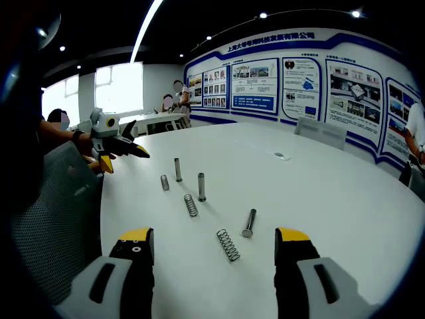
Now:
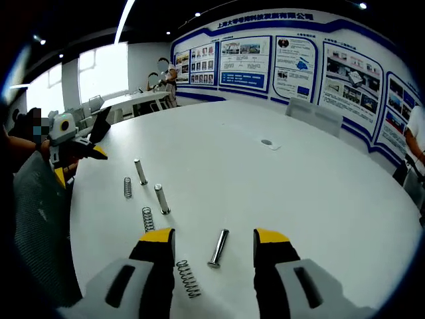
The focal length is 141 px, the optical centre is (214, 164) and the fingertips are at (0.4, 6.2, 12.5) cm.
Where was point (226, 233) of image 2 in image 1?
[254, 211]
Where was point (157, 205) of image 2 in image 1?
[195, 194]
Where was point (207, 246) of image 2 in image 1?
[241, 219]
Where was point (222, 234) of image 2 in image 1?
[251, 212]
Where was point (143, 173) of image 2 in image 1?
[179, 171]
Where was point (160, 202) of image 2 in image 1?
[200, 190]
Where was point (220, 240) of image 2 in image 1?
[250, 216]
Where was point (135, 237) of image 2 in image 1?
[179, 219]
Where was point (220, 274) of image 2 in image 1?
[252, 241]
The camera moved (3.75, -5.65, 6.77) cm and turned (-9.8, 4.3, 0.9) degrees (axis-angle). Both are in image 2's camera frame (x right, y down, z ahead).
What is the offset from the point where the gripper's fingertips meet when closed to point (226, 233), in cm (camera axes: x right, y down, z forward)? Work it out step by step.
Same point in image 1: (254, 211)
Lens distortion: small
With the camera's turn undone = (254, 211) rotated by (9.8, -4.3, -0.9) degrees = (242, 184)
Disparity in y = 184 - 233 = -49 px
Pixels from centre = 184 - 164 = 20 px
Depth = (focal length · move down - pixels from centre · move ahead) / disparity = (141 · (-5.65) - 20 · 6.77) / (-49) = (-796.65 - 135.4) / (-49) = -932.05 / (-49) = 19.0 cm
Right of the camera ≈ 1.7 cm
Down from the camera ≈ 10.3 cm
From the fingertips = (right, down, depth) - fingertips = (1.7, 10.3, 19.0) - (0.4, 6.2, 12.5) = (1.3, 4.1, 6.5) cm
Between the fingers? no
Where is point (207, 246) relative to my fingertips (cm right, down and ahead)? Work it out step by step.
Same point in image 1: (241, 219)
Lens distortion: too large to triangulate
Depth by eye ≈ 17.0 cm
Right of the camera ≈ -1.0 cm
Down from the camera ≈ 11.4 cm
From the fingertips = (right, down, depth) - fingertips = (-1.0, 11.4, 17.0) - (0.4, 6.2, 12.5) = (-1.4, 5.2, 4.5) cm
Between the fingers? no
